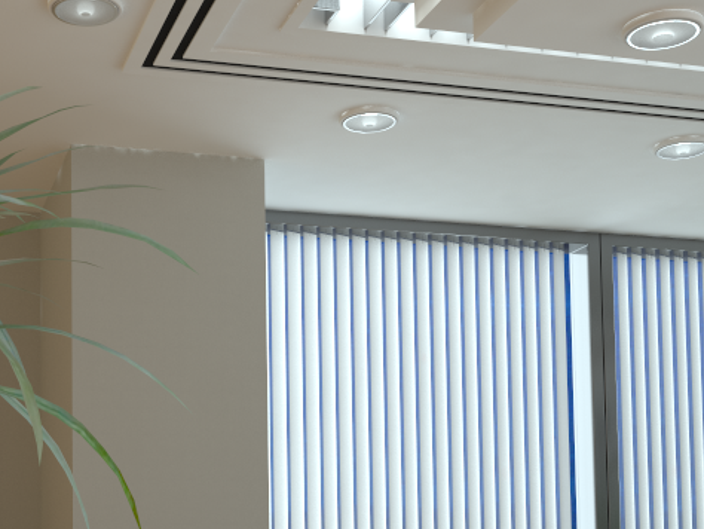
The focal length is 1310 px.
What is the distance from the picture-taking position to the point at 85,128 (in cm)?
509

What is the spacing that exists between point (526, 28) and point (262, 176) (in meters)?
1.75

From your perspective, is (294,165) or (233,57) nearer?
(233,57)

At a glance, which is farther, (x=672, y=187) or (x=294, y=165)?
(x=672, y=187)

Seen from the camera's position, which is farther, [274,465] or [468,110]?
[274,465]

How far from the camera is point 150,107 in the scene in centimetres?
493

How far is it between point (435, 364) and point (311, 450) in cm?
77

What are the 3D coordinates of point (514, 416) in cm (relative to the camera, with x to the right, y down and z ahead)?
(79, 74, 649)

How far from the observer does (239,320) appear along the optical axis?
5313 millimetres

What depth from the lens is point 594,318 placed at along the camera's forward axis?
6.66m

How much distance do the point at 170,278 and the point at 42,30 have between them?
4.22 feet

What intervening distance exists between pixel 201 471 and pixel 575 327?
244 cm

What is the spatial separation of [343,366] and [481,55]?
6.67ft

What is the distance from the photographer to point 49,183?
18.7 ft

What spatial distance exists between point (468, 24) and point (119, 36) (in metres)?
1.10

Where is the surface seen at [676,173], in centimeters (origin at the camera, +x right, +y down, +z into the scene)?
(137, -36, 593)

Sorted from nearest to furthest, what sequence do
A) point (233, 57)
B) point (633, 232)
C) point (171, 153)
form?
point (233, 57), point (171, 153), point (633, 232)

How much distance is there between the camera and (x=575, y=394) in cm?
670

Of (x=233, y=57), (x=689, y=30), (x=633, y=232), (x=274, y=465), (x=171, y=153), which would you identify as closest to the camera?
(x=689, y=30)

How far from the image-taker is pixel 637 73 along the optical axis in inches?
191

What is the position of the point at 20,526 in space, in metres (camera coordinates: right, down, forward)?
(-1.48, 1.15, 5.69)

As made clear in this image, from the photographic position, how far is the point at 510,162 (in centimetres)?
570

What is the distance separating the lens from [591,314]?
21.9ft
